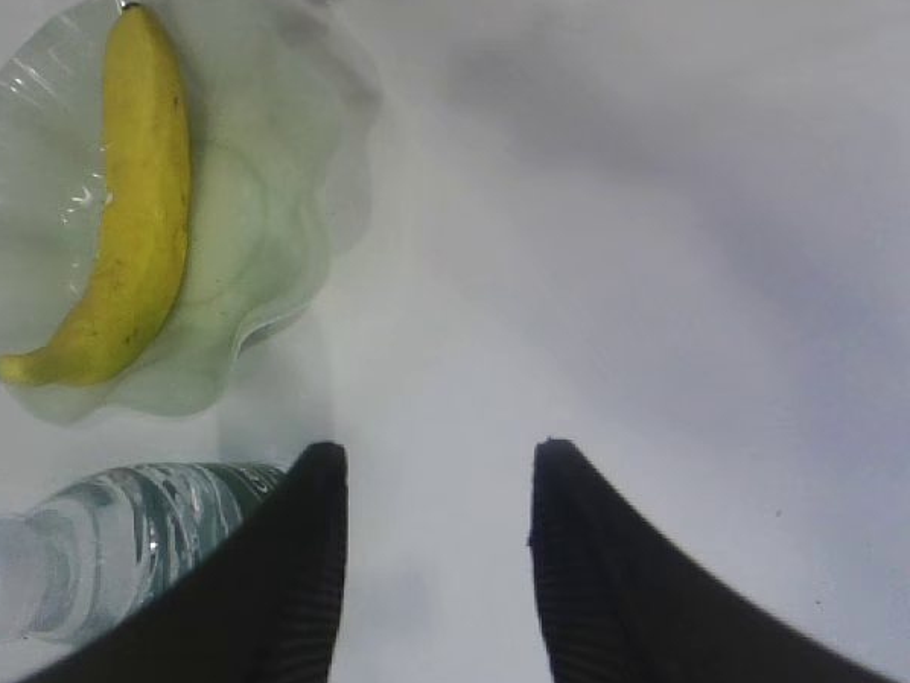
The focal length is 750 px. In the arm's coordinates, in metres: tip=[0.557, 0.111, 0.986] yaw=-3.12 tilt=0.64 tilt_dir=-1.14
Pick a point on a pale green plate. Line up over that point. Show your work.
Pale green plate: at (22, 196)
Spot straight below the gripper: (570, 473)
Offset right in the image: about -0.275 m
Offset up in the image: about 0.139 m
Image right, in the arm's axes = (cos(yaw), sin(yaw)) = (cos(-3.12), sin(-3.12)) = (-1.000, -0.022)
Image up, in the arm's axes = (-sin(yaw), cos(yaw)) = (0.022, -1.000)
Move = offset right * image right + offset up * image up = -0.275 * (-1.000, -0.022) + 0.139 * (0.022, -1.000) = (0.278, -0.133) m
New position = tip + move = (0.557, 0.111) + (0.278, -0.133) = (0.835, -0.022) m
Distance to move = sqrt(0.278^2 + (-0.133)^2) = 0.308 m
Lined up already (within 0.02 m)? 0.308 >= 0.02, so no
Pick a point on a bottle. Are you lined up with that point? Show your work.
Bottle: at (60, 572)
Spot straight below the gripper: (570, 473)
Offset right in the image: about -0.123 m
Offset up in the image: about -0.025 m
Image right, in the arm's axes = (cos(yaw), sin(yaw)) = (cos(-3.12), sin(-3.12)) = (-1.000, -0.022)
Image up, in the arm's axes = (-sin(yaw), cos(yaw)) = (0.022, -1.000)
Move = offset right * image right + offset up * image up = -0.123 * (-1.000, -0.022) + (-0.025) * (0.022, -1.000) = (0.122, 0.028) m
New position = tip + move = (0.557, 0.111) + (0.122, 0.028) = (0.679, 0.139) m
Distance to move = sqrt(0.122^2 + 0.028^2) = 0.125 m
Lined up (within 0.02 m)? 0.125 >= 0.02, so no
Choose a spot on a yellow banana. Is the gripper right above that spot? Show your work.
Yellow banana: at (124, 308)
Spot straight below the gripper: (570, 473)
Offset right in the image: about -0.197 m
Offset up in the image: about 0.073 m
Image right, in the arm's axes = (cos(yaw), sin(yaw)) = (cos(-3.12), sin(-3.12)) = (-1.000, -0.022)
Image up, in the arm's axes = (-sin(yaw), cos(yaw)) = (0.022, -1.000)
Move = offset right * image right + offset up * image up = -0.197 * (-1.000, -0.022) + 0.073 * (0.022, -1.000) = (0.199, -0.069) m
New position = tip + move = (0.557, 0.111) + (0.199, -0.069) = (0.756, 0.042) m
Distance to move = sqrt(0.199^2 + (-0.069)^2) = 0.211 m
Lined up (within 0.02 m)? 0.211 >= 0.02, so no
